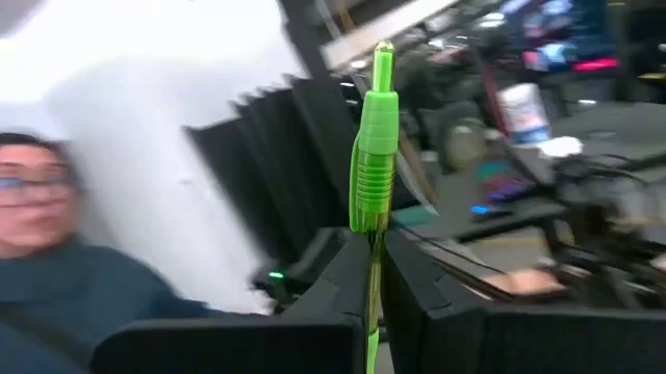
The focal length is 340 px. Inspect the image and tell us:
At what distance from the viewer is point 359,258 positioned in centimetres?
8.3

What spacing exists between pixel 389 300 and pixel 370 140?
1.71 inches

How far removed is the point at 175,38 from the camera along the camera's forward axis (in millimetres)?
3038

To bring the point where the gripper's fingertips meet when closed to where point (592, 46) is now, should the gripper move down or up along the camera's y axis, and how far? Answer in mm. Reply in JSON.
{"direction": "up", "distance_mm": 412}

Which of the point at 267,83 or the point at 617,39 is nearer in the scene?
the point at 617,39

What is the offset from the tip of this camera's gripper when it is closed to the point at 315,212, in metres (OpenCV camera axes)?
(-0.239, 0.213, 3.074)

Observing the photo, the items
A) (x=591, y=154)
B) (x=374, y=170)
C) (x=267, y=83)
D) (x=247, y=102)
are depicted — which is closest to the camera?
(x=374, y=170)

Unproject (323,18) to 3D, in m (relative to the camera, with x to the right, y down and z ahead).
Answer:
(-0.190, -1.883, 3.726)

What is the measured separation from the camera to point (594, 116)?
124.0 cm

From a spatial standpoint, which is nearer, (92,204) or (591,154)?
(591,154)

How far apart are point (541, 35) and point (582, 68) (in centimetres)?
21.4

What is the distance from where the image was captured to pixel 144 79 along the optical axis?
3000 mm

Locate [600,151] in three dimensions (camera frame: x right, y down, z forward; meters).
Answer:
(0.736, -0.104, 0.944)

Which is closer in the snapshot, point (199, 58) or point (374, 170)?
point (374, 170)

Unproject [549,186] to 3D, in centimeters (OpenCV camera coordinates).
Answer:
(57.7, -0.4, 92.2)

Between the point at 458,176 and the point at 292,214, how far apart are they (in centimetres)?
186.7

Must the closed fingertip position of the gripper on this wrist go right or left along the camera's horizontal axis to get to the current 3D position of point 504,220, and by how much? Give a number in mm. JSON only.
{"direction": "right", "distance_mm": 468}

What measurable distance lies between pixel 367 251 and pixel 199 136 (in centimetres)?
339.3

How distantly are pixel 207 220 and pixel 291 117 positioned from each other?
4.010 feet

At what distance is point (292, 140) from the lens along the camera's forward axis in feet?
10.184

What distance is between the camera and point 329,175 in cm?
330.7

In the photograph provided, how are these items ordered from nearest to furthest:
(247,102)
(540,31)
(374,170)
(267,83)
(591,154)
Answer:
(374,170), (591,154), (540,31), (247,102), (267,83)

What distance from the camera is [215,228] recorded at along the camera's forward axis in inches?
123.03

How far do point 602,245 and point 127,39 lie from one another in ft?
11.981

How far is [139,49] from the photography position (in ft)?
9.807

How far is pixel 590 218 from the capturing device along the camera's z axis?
19.82 inches

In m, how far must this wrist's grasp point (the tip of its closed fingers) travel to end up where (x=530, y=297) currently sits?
0.753
